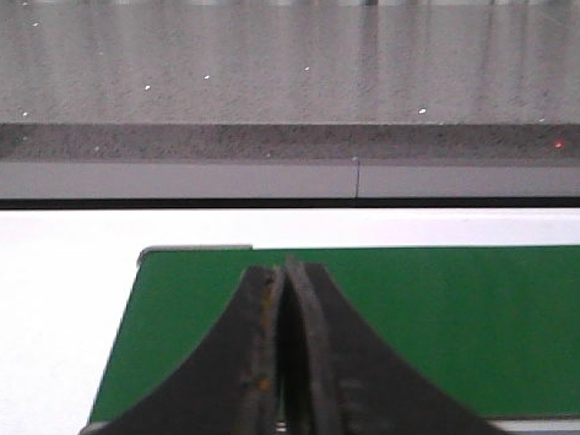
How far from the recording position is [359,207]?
2.075ft

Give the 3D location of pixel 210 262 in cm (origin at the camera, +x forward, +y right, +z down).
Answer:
(41.3, -5.4, 3.1)

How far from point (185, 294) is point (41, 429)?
11.8cm

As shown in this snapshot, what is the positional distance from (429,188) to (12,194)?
1.403ft

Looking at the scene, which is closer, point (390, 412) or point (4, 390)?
point (390, 412)

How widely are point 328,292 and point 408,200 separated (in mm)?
539

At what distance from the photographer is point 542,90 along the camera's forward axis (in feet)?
2.161

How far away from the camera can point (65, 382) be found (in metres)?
0.412

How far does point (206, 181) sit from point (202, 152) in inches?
1.49

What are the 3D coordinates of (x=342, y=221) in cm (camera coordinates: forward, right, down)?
(59.9, 5.2, 0.3)

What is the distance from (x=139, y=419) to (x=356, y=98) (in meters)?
0.593

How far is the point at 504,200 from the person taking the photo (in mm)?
630

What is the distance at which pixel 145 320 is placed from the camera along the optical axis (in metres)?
0.363

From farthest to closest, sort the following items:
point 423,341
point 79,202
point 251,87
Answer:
point 251,87 → point 79,202 → point 423,341

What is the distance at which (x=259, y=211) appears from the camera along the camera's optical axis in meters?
0.614

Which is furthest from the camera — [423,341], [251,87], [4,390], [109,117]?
[251,87]

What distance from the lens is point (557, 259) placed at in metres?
0.418

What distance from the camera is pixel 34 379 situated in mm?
415

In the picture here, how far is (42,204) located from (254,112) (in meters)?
0.240

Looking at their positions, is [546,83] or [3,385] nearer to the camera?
[3,385]

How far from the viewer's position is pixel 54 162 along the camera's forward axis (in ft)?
1.956

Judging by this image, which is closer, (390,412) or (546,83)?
(390,412)

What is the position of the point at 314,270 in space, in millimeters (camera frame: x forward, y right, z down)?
(114, 5, 10)
